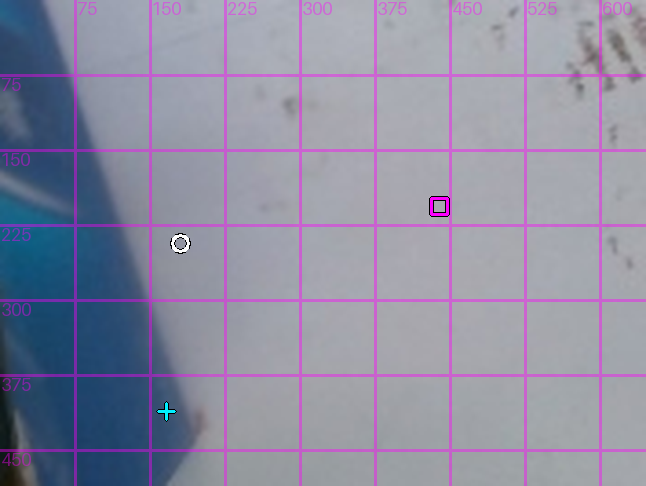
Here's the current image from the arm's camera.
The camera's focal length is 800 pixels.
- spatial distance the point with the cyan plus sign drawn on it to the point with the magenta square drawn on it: 0.136 metres
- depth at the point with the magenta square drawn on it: 0.328 metres
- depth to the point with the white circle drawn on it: 0.325 metres
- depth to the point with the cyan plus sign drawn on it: 0.292 metres
